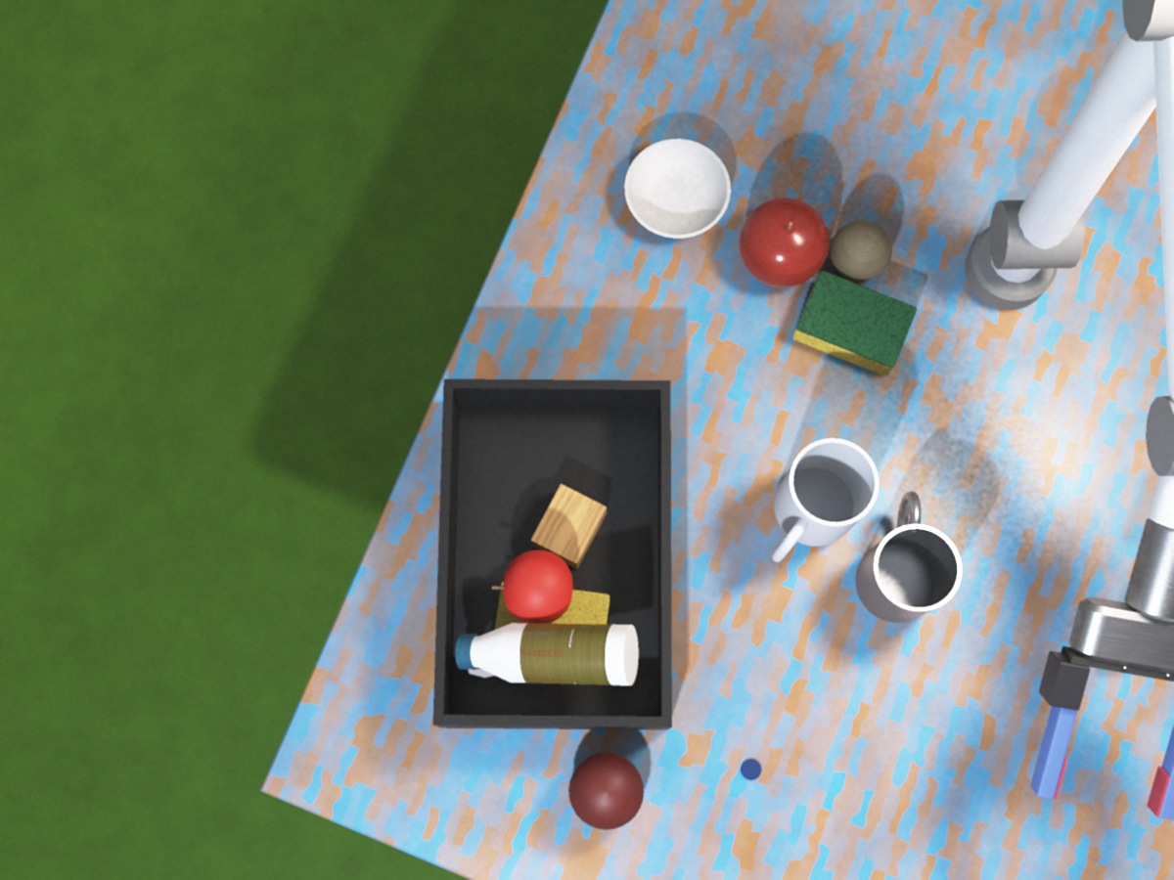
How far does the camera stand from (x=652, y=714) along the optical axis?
1320mm

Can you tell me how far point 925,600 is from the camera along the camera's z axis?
1340 mm

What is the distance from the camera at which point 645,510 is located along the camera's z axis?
4.464 ft

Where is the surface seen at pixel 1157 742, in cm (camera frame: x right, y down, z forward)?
(50.3, 26.7, 131.5)

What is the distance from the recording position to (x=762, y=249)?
1.349 meters

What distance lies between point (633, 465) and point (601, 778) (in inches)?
11.35

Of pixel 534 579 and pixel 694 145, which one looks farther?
pixel 694 145

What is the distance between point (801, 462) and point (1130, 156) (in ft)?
1.507

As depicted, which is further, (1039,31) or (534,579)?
(1039,31)

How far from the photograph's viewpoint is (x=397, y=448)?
7.418ft

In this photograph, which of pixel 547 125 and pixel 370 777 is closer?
pixel 370 777

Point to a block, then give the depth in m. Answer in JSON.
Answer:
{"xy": [568, 525], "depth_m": 1.324}

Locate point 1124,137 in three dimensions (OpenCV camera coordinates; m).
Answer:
(0.401, -0.226, 1.112)

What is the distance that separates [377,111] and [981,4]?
1166mm

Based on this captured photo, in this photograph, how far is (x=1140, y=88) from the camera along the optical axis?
104.7 centimetres

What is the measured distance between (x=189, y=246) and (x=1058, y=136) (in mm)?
1398

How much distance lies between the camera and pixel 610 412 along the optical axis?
4.533ft

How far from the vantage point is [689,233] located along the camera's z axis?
1.402 metres

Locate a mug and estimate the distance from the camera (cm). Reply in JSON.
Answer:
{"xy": [825, 493], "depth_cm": 136.3}
